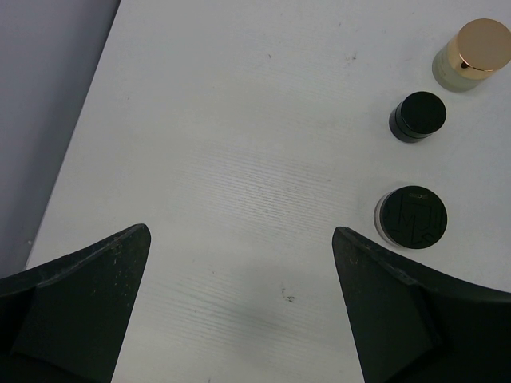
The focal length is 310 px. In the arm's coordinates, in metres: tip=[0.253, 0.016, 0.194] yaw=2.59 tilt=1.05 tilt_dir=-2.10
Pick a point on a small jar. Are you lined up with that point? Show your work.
Small jar: at (477, 51)
Going straight down, the gripper lands at: (252, 241)
Offset right in the image ≈ 0.218 m
Offset up in the image ≈ 0.181 m
Image right, in the arm's axes = (cos(yaw), sin(yaw)) = (cos(2.59), sin(2.59)) = (-0.852, 0.524)
Image up, in the arm's axes = (-sin(yaw), cos(yaw)) = (-0.524, -0.852)
Move = offset right × image right + offset up × image up = 0.218 × (-0.852, 0.524) + 0.181 × (-0.524, -0.852) = (-0.281, -0.040) m
Target = tip + move = (0.253, 0.016) + (-0.281, -0.040) = (-0.028, -0.024) m
Distance to move = √((-0.281)² + (-0.040)²) = 0.284 m
Lined up (within 0.02 m)? 0.284 ≥ 0.02, so no
